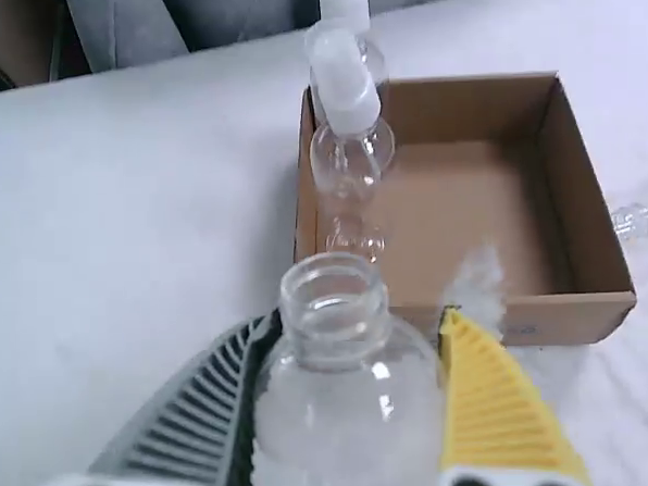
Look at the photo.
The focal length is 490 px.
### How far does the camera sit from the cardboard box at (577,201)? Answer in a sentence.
The photo places the cardboard box at (577,201) at a depth of 281 millimetres.

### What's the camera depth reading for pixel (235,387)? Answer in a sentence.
Relative to the camera, pixel (235,387) sits at a depth of 101 millimetres.

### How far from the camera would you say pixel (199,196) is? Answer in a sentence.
The distance between the camera and pixel (199,196) comes out to 366 millimetres.

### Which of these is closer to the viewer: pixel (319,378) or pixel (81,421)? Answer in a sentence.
Measured from the camera, the closer of pixel (319,378) and pixel (81,421) is pixel (319,378).

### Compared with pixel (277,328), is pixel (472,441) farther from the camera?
no

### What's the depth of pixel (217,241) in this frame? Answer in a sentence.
Along the camera's viewing axis, pixel (217,241) is 340 millimetres out.

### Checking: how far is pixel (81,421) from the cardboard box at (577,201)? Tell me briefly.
Straight-line distance, pixel (81,421) to the cardboard box at (577,201): 307 millimetres.

